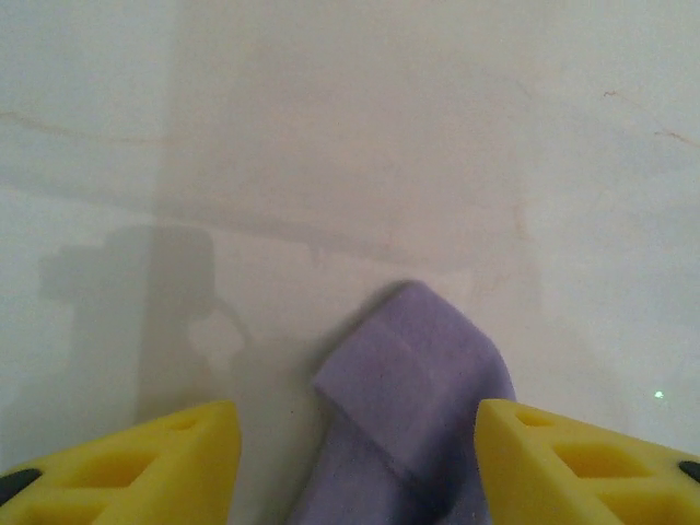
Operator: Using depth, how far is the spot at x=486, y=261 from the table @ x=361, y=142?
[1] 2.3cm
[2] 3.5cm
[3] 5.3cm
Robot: 3
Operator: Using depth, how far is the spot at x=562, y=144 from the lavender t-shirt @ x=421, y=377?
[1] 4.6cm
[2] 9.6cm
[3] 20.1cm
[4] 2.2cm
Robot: 2
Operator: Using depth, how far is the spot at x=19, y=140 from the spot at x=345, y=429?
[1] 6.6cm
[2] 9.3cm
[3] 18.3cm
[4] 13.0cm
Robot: 2
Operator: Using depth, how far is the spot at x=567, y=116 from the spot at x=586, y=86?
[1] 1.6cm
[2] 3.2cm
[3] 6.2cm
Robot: 1
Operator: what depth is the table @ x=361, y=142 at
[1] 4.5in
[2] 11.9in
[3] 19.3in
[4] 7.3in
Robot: 1
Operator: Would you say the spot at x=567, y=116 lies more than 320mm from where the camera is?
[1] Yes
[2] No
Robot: 2
